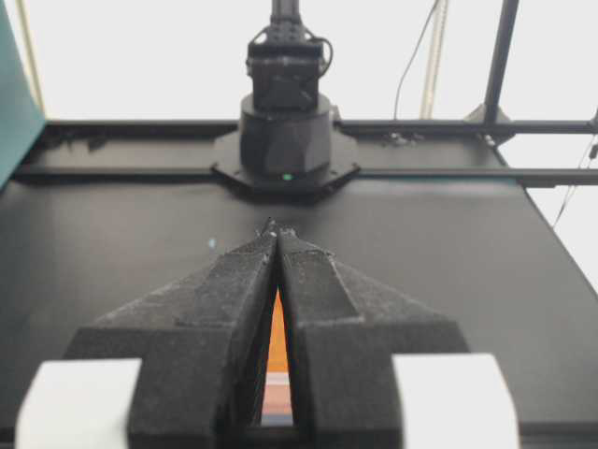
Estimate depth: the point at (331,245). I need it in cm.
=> 62.9 cm
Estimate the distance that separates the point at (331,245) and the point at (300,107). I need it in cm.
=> 17.2 cm
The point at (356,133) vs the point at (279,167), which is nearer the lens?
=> the point at (279,167)
